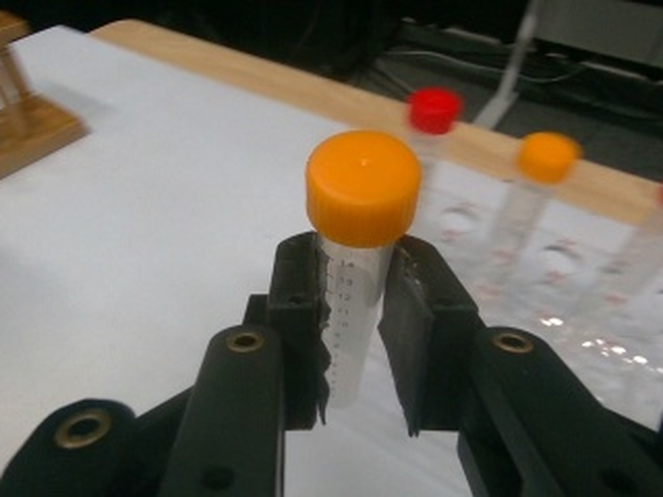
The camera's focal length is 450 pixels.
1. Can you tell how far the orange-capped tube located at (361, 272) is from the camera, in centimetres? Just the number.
8.2
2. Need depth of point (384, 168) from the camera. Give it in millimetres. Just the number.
67
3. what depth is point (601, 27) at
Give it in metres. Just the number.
1.380
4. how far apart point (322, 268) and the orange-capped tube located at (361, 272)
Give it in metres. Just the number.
0.007
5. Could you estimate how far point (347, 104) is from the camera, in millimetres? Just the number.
461
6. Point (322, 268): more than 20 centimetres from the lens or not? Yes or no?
no
